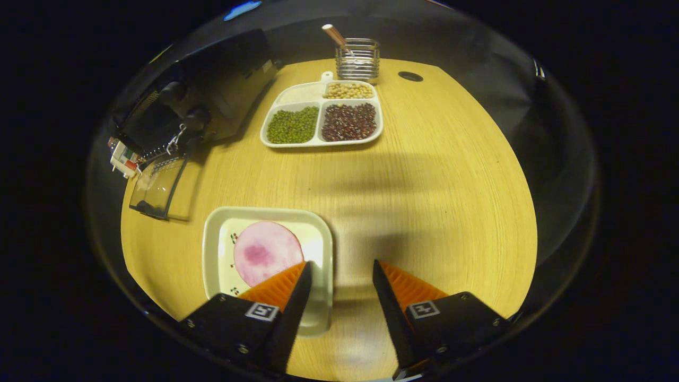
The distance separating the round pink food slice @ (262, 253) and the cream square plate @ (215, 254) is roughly 7.3 centimetres.
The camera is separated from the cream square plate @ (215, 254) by 14.7 centimetres.
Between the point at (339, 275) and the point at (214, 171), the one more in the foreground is the point at (339, 275).
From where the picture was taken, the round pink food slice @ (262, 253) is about 14.5 centimetres away.
